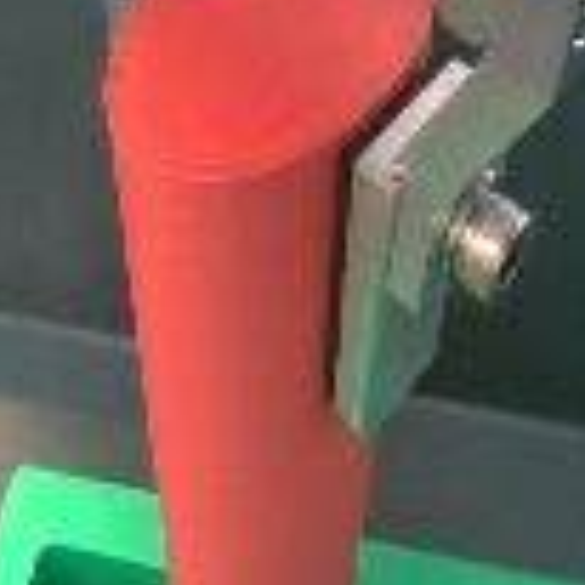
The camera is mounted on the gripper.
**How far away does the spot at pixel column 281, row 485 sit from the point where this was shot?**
14.1 centimetres

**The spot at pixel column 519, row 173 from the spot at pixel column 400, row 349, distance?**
21.6 centimetres

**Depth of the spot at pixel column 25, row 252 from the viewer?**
37.7 centimetres

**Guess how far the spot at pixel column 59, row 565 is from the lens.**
28.2 centimetres

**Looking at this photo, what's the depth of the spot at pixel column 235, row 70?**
11.4 centimetres

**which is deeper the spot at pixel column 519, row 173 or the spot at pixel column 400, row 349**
the spot at pixel column 519, row 173

